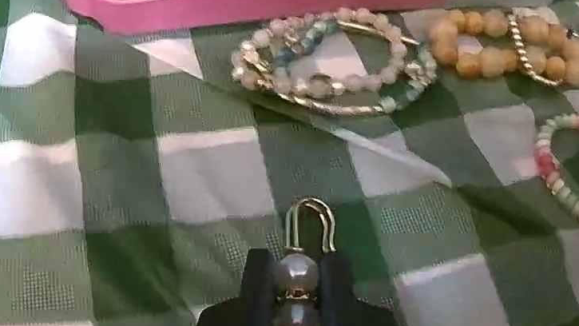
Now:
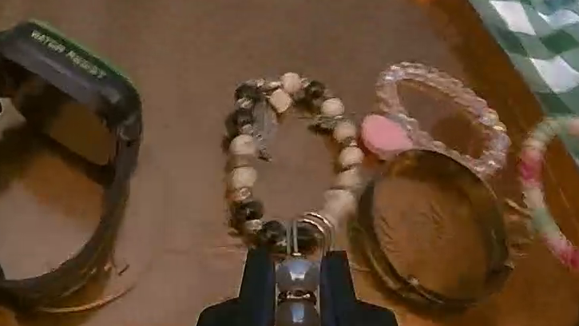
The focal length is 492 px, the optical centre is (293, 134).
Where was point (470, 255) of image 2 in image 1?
out of view
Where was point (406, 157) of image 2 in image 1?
out of view
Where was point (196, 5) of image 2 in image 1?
out of view
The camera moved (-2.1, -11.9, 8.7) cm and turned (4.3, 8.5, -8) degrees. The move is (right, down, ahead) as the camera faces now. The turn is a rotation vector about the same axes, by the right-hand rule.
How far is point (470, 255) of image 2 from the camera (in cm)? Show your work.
Match in image 1: out of view, so can't triangulate
Depth by eye ≈ 17.2 cm
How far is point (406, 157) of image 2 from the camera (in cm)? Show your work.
Match in image 1: out of view, so can't triangulate
Depth by eye ≈ 18.3 cm
